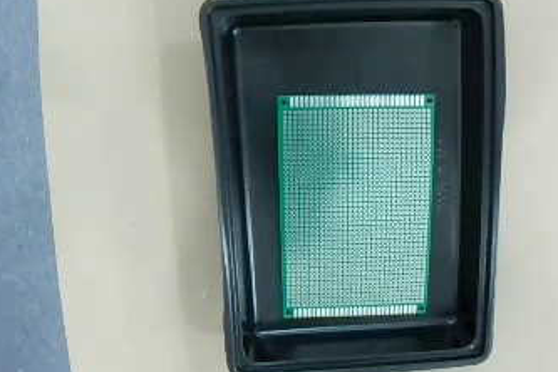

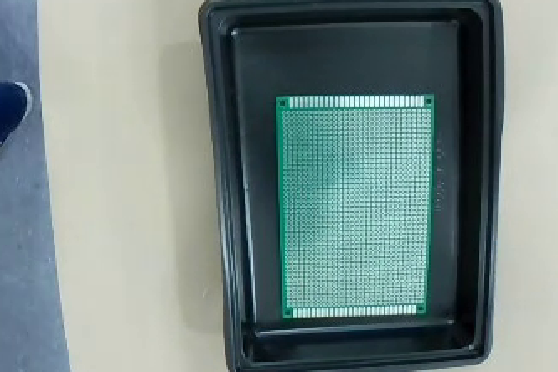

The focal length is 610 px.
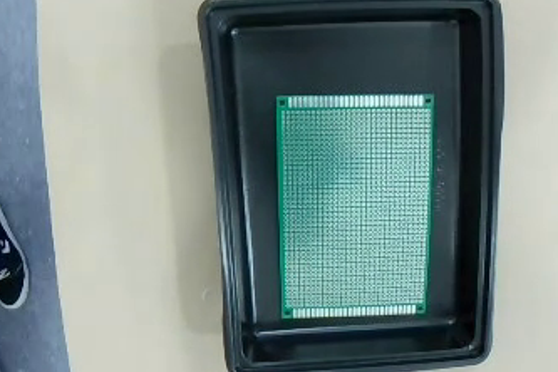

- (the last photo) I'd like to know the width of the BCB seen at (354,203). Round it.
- 3 inches
